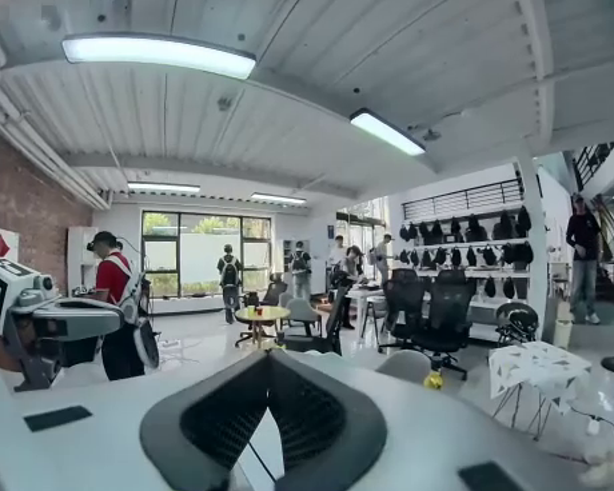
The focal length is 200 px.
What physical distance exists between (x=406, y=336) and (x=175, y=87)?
357.3 cm

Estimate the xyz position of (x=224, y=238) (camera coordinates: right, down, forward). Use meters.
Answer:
(-2.148, -0.204, 5.002)

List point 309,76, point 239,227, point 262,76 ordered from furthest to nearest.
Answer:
1. point 239,227
2. point 309,76
3. point 262,76

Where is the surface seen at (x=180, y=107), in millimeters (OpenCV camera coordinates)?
(-1254, -1486, 1617)

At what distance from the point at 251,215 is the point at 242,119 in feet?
10.356

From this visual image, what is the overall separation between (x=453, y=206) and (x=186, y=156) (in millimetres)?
9018

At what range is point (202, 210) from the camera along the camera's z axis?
15.014ft

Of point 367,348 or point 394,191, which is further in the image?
point 394,191

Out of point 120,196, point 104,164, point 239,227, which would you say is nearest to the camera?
point 104,164

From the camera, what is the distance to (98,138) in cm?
157.1

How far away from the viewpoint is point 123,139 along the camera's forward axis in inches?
69.78

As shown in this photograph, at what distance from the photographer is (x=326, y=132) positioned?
2.450m

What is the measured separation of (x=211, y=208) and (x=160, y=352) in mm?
3554

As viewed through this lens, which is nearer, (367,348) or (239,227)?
(367,348)

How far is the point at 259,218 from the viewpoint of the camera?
5.126 metres

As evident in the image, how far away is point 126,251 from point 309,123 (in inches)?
180.18

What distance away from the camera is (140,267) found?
3.655 metres

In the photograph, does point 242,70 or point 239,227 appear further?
point 239,227

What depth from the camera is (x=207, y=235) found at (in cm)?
473.6

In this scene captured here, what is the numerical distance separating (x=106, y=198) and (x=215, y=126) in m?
3.485

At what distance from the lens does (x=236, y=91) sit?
1594 millimetres

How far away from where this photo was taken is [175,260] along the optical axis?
4246mm

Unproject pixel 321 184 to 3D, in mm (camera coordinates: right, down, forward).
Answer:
(309, -1259, 4155)
